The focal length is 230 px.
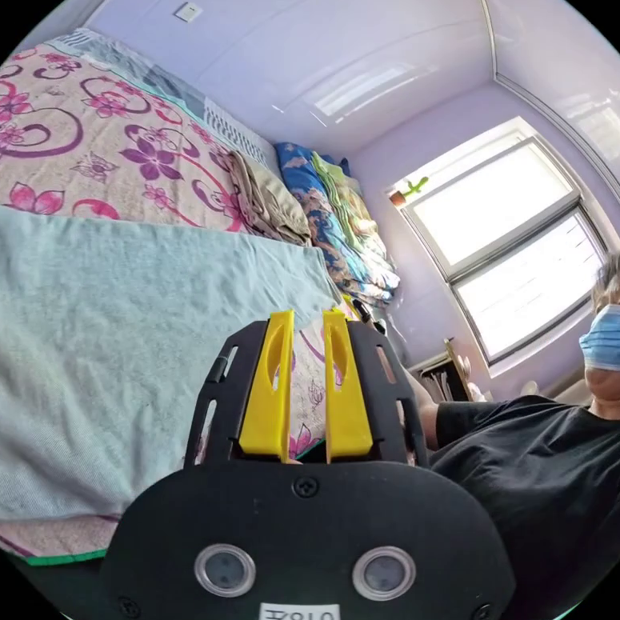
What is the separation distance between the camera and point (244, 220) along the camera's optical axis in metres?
0.685

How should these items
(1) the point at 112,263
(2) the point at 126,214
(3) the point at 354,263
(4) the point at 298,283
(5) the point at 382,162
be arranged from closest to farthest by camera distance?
1. (1) the point at 112,263
2. (2) the point at 126,214
3. (4) the point at 298,283
4. (3) the point at 354,263
5. (5) the point at 382,162

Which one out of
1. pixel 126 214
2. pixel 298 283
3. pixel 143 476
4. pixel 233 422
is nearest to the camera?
pixel 233 422

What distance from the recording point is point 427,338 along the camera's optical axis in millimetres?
1559

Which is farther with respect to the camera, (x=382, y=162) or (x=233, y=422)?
(x=382, y=162)

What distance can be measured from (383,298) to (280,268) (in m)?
1.031

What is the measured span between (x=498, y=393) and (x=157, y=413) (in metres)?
1.982

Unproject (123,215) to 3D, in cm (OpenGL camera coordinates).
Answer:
(-34.5, 17.5, -30.8)

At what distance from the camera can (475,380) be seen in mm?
1362

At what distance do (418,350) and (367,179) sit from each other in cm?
157.7

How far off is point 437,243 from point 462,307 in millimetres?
563

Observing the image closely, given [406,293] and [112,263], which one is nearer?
[112,263]

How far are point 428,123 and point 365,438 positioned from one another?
2.653 m

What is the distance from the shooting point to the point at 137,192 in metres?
0.351

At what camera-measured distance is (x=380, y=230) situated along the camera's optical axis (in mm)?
1785

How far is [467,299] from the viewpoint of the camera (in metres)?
1.632

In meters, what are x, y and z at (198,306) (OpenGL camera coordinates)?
(-0.197, 0.007, -0.368)

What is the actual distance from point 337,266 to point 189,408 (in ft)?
3.106

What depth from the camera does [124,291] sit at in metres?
0.259

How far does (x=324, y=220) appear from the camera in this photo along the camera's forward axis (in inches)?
46.32

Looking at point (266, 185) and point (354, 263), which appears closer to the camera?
point (266, 185)

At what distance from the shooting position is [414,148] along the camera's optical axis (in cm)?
164.8

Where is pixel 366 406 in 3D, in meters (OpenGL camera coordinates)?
(0.020, -0.033, -0.072)
